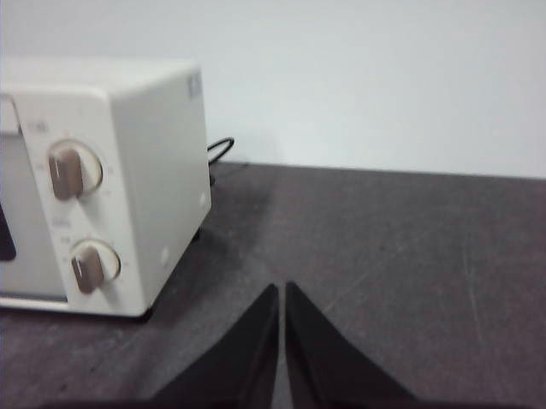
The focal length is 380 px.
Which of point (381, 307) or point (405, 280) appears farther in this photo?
point (405, 280)

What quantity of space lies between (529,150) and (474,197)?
16.6cm

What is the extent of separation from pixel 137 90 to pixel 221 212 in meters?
0.29

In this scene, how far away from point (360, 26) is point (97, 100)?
0.51 meters

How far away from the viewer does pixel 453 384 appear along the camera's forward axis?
0.952 ft

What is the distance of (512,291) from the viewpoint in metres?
0.40

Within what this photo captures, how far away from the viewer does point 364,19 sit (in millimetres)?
617

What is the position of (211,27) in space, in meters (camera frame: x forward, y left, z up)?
(0.650, 0.102, 0.296)

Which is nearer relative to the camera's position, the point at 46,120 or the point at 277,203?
the point at 46,120

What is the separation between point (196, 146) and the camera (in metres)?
0.42

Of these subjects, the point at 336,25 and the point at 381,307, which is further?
the point at 336,25

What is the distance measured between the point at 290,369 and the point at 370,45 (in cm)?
62.4

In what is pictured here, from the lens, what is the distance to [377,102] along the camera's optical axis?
2.193ft

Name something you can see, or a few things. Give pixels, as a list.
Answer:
- black cord (230, 142)

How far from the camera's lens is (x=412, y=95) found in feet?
2.16

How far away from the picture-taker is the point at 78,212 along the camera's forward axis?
279 mm

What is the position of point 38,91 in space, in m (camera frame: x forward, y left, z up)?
(0.243, 0.146, 0.071)

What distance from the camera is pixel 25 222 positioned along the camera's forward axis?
0.29m
